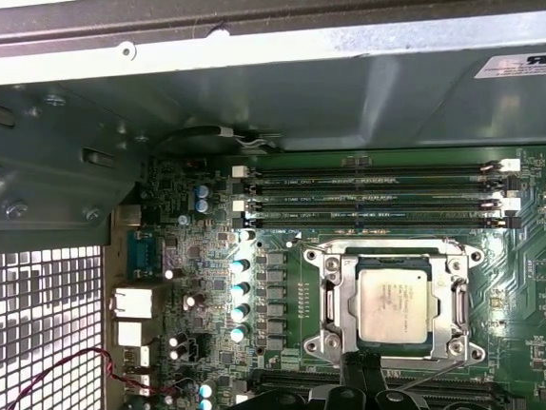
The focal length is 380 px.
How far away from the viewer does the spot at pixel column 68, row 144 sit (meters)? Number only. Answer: 0.149
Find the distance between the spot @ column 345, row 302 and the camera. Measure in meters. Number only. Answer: 0.214
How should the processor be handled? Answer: Gently, by its edges only
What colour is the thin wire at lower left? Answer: The thin wire is dark red.
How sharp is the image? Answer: Slightly soft and grainy
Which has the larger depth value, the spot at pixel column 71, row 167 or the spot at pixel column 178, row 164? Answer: spot at pixel column 178, row 164
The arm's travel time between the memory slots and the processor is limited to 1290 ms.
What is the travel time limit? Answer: The travel time limit is 1290 ms.
